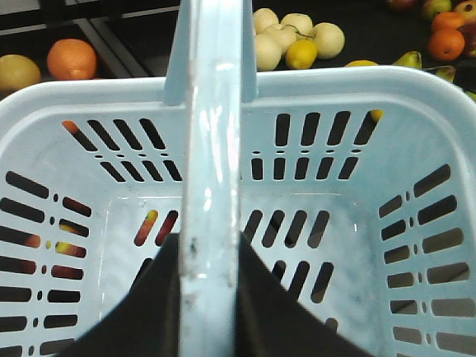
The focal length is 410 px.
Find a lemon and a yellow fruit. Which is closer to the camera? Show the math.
Lemon: pixel (301, 55), depth ~ 87.7 cm
Yellow fruit: pixel (13, 71), depth ~ 74.4 cm
Depths: 74.4 < 87.7
Closer to the camera: yellow fruit
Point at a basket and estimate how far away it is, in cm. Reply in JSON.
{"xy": [77, 173], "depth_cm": 29.5}
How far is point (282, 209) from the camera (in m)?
0.327
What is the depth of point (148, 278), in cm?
8.7
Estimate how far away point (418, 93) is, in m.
0.208
